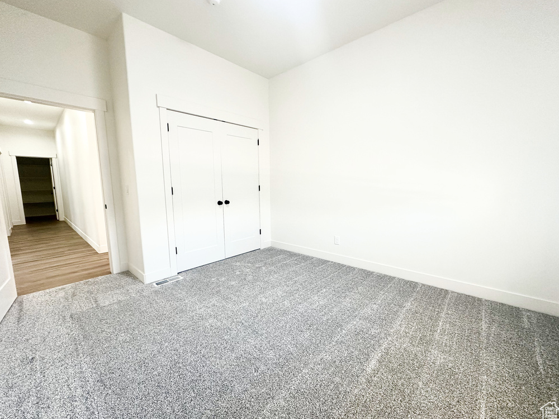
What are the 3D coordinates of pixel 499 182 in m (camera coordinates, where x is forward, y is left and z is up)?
(2.15, -2.10, 0.26)

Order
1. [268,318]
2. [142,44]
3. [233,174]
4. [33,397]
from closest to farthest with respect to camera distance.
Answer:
[33,397] → [268,318] → [142,44] → [233,174]

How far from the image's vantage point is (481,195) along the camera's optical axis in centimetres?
225

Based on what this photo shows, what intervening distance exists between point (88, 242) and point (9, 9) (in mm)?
3915

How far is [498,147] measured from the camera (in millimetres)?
2128

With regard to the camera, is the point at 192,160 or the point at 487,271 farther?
the point at 192,160

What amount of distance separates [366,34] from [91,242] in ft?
19.2

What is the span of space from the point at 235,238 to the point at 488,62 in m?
3.62

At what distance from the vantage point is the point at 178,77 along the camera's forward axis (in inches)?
110

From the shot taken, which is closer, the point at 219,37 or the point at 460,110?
the point at 460,110

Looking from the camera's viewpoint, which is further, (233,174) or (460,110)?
(233,174)

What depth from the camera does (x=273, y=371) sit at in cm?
141

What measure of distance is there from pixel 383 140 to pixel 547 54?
1.37 metres

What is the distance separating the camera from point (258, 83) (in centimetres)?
379

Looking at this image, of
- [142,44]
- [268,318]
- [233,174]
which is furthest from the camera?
[233,174]

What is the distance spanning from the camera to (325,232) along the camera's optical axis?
345cm

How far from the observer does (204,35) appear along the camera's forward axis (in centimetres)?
273

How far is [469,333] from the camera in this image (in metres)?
1.77

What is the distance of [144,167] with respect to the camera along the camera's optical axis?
8.53ft

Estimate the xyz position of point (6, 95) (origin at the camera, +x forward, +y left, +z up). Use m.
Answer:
(2.20, 2.70, 1.13)

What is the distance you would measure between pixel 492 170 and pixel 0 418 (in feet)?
12.8

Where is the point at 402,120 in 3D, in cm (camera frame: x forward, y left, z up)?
(261, -143, 103)

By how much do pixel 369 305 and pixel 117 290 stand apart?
2747 mm
